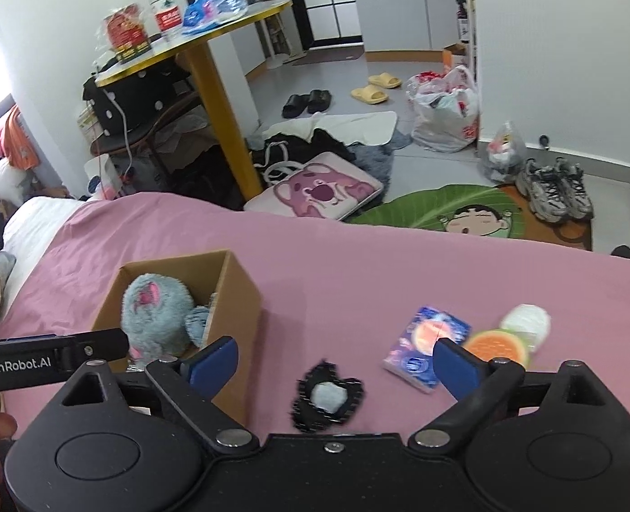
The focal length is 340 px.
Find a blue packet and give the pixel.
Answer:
[425, 346]

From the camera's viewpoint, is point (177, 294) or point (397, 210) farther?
point (397, 210)

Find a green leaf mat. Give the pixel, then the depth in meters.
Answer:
[460,214], 0.994 meters

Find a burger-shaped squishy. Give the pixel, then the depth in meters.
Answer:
(498, 346), 0.244 meters

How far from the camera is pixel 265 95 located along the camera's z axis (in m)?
2.077

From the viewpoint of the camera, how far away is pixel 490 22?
0.816 meters

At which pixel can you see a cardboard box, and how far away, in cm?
(240, 301), 31.0 cm

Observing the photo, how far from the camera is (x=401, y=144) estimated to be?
1313mm

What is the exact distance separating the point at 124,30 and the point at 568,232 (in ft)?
4.508

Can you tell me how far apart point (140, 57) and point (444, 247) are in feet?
2.495

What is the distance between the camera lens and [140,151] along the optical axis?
114.4 centimetres

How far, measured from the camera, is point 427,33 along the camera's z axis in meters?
1.801

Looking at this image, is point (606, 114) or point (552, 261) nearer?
point (552, 261)

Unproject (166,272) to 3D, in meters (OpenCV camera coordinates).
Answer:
(-0.163, 0.017, 0.343)

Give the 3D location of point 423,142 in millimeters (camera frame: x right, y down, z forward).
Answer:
(428, -456, 1251)

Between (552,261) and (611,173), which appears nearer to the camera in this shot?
(552,261)

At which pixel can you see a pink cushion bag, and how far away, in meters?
(324, 187), 1.069 meters

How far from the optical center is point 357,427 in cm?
26.2

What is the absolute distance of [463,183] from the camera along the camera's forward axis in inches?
42.98

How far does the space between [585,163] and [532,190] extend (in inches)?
14.43

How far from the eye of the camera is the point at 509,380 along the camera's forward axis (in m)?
0.074

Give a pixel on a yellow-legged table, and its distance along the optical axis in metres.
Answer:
[225, 111], 0.901 metres

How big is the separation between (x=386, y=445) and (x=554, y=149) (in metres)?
1.350
